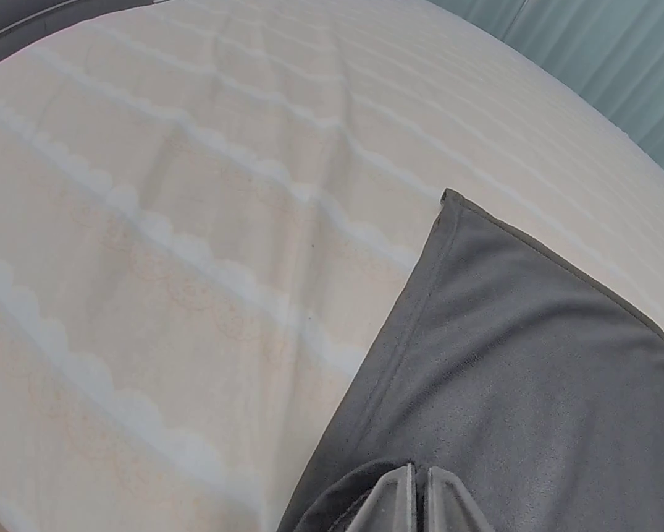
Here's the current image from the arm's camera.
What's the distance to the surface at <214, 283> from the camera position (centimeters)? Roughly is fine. About 16 cm from the camera.
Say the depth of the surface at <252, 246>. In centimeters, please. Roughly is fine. 18 cm or so.
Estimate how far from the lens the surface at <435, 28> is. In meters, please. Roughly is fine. 0.67 m, roughly.
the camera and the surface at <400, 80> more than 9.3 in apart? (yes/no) yes
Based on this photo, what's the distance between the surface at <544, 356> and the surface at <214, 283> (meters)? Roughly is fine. ~0.20 m
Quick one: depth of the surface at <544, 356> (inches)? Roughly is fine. It's about 6 in away.
